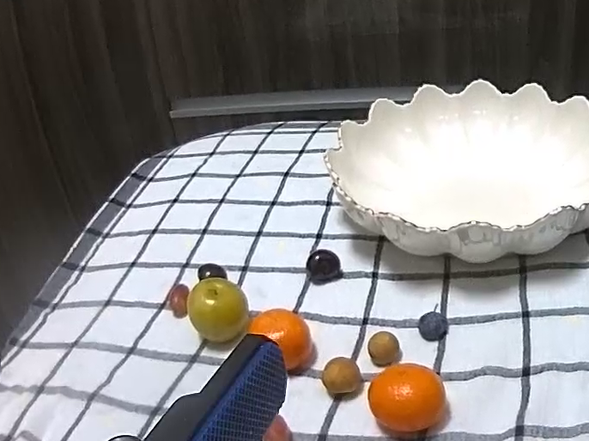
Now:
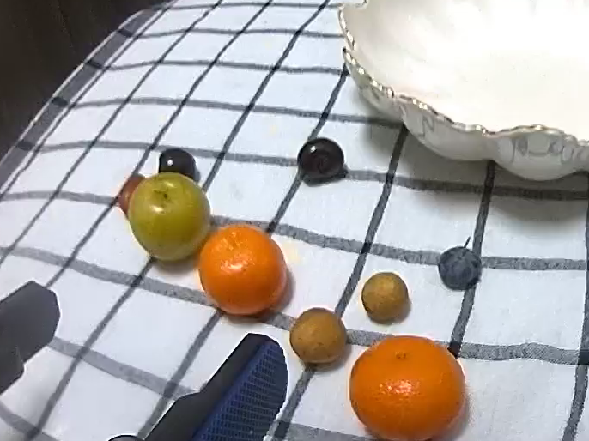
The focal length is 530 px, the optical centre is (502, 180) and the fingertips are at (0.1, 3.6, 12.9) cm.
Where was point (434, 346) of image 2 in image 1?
[421, 367]
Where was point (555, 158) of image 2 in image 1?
[488, 243]
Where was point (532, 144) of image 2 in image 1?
[472, 235]
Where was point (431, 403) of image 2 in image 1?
[423, 398]
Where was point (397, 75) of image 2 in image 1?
[372, 200]
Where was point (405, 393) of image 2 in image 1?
[405, 393]
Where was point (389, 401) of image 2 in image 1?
[395, 400]
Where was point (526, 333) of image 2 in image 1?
[484, 360]
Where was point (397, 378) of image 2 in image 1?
[399, 385]
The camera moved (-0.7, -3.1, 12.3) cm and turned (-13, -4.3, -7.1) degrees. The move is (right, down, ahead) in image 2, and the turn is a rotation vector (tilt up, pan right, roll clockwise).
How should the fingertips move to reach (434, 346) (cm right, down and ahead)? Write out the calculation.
In image 1: (421, 367)
Lens distortion: small
With the camera's turn undone = (421, 367) rotated by (13, 4.3, 7.1) degrees = (450, 231)
Parallax in y = 231 - 346 = -115 px
Pixels from centre = 231 - 180 = 51 px
Depth = (focal length * move down - pixels from centre * move ahead) / parallax = (530 * (-3.1) - 51 * 12.3) / (-115) = (-1643 - 627.3) / (-115) = -2270.3 / (-115) = 19.7 cm
Right of the camera: about -2.7 cm
Down from the camera: about 6.4 cm
From the fingertips = (right, down, depth) - fingertips = (-2.7, 6.4, 19.7) - (0.1, 3.6, 12.9) = (-2.8, 2.8, 6.8) cm
Between the fingers? no
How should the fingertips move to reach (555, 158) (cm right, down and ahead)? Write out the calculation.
In image 1: (488, 243)
Lens distortion: small
With the camera's turn undone = (488, 243) rotated by (13, 4.3, 7.1) degrees = (528, 123)
Parallax in y = 123 - 158 = -35 px
Pixels from centre = 123 - 180 = -57 px
Depth = (focal length * move down - pixels from centre * move ahead) / parallax = (530 * (-3.1) - (-57) * 12.3) / (-35) = (-1643 - (-701.1)) / (-35) = -941.9 / (-35) = 26.9 cm
Right of the camera = (x - centre x) * depth / focal length = (555 - 502) * 26.9 / 530 = 2.7 cm
Down from the camera = (y - centre y) * depth / focal length = (158 - 180) * 26.9 / 530 = -1.1 cm
From the fingertips = (right, down, depth) - fingertips = (2.7, -1.1, 26.9) - (0.1, 3.6, 12.9) = (2.6, -4.7, 14.0) cm
Between the fingers? no
